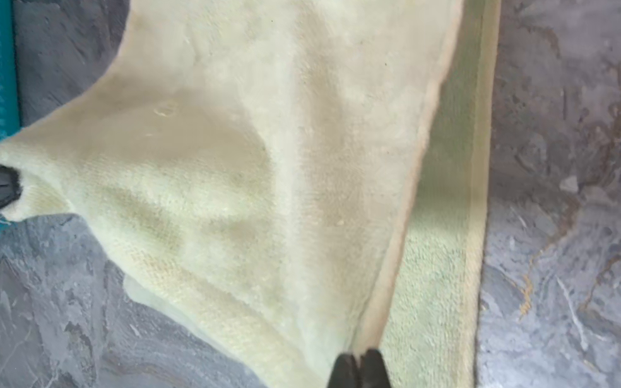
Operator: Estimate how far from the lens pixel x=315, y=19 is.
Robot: 19.4 centimeters
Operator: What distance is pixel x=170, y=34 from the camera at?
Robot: 27.3 centimeters
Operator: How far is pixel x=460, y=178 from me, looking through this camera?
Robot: 17.0 centimeters
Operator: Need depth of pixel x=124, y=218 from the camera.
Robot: 21.2 centimeters
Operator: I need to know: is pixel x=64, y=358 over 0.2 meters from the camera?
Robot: Yes
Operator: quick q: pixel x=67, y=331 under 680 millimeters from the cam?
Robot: Yes
